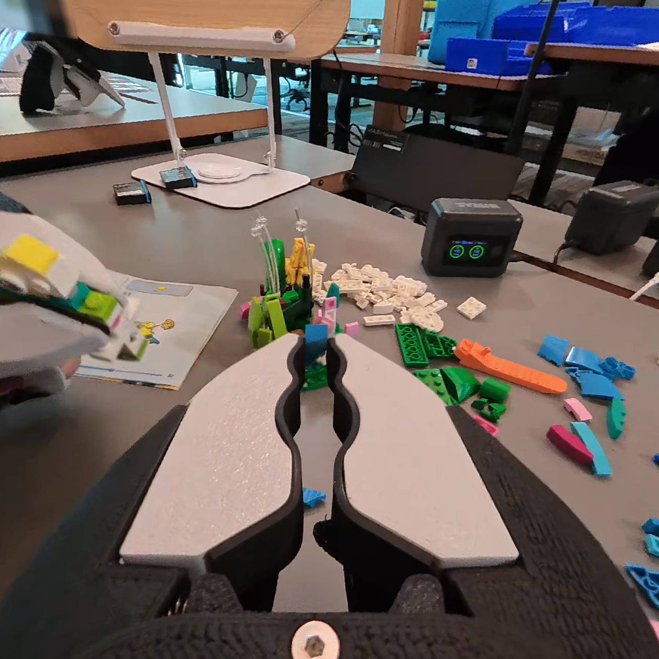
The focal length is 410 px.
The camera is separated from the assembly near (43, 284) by eleven centimetres.
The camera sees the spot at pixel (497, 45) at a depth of one hundred sixty centimetres.
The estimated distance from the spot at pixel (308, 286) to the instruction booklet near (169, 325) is thirteen centimetres.
